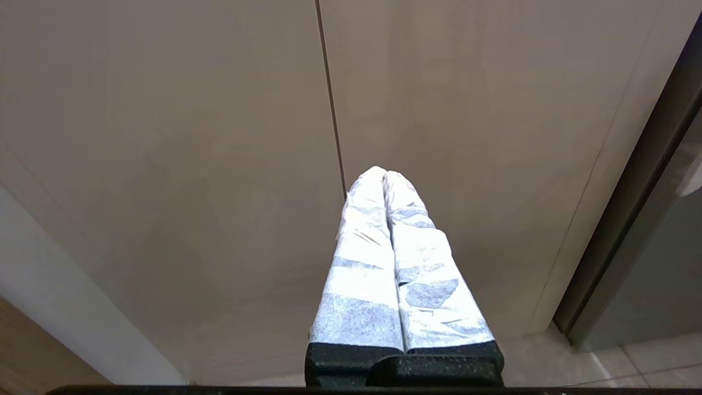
[request] If I'm looking through this camera, how far away is point <62, 339>? (Unit: millimeters)
[reply] roughly 640 mm
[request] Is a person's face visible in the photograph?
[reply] No, none is visible.
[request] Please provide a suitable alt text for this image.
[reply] A gripper with pale, wrapped fingers points towards smooth beige panels divided by a thin dark seam.
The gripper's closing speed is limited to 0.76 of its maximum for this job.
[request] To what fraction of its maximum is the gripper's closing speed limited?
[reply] The closing speed is limited to 0.76 of its maximum.
[request] How far into the scene is the point at <219, 164>, counting from the camera? (Unit: millimeters)
[reply] roughly 564 mm
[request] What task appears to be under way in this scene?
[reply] The gripper appears to be approaching the seam between two beige panels, possibly to open one of them, although the exact aim is not certain.
[request] Point <431, 200> is less than 300 mm from camera, true? Answer yes or no.
[reply] no
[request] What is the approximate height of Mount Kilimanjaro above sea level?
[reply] Approximately 5,895 metres.
[request] At what distance from the camera does point <112, 114> appear? (Unit: millimeters)
[reply] roughly 492 mm
